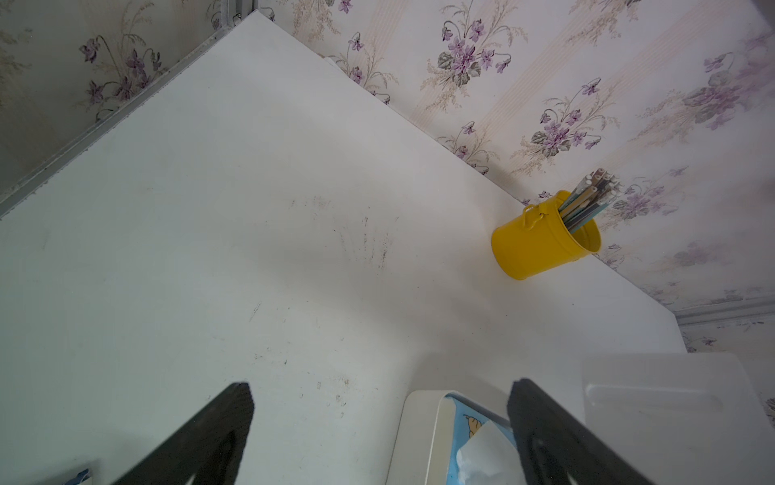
What's the distance between the gripper's fingertips and the tissue pack at pixel (463, 421)?
Answer: 0.186m
